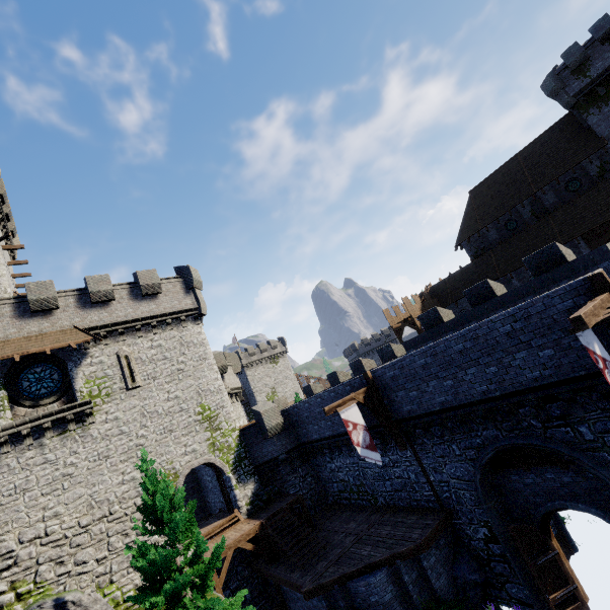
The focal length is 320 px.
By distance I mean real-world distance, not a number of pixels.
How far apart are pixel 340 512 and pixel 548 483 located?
11.9 meters

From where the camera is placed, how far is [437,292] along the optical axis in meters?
40.7

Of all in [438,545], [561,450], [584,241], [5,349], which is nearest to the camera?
[561,450]

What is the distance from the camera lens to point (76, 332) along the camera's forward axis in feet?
63.2

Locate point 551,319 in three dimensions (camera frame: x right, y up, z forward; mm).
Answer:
(7690, -469, 10144)

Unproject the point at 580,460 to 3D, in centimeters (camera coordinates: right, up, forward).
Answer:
(885, -502, 1042)

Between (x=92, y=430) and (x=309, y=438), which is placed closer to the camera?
(x=92, y=430)

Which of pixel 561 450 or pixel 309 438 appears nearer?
pixel 561 450

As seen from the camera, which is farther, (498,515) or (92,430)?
(92,430)

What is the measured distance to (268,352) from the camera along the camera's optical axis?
6269 cm

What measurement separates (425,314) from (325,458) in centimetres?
1153

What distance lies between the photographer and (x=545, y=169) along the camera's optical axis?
3249cm

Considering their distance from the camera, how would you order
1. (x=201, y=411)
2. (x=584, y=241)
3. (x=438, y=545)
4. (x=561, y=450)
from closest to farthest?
(x=561, y=450)
(x=438, y=545)
(x=201, y=411)
(x=584, y=241)

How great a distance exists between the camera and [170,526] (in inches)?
444

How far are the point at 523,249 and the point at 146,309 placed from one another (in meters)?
34.7

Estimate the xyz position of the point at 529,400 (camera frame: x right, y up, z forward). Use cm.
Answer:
(770, -330, 1113)

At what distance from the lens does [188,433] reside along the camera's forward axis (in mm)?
20559

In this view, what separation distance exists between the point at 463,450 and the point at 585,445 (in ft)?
14.3

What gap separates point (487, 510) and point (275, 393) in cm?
4938

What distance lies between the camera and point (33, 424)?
16.7 metres

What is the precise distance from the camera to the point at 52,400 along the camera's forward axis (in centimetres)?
1822

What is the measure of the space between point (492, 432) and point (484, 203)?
33156 mm

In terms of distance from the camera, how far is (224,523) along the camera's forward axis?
19516mm
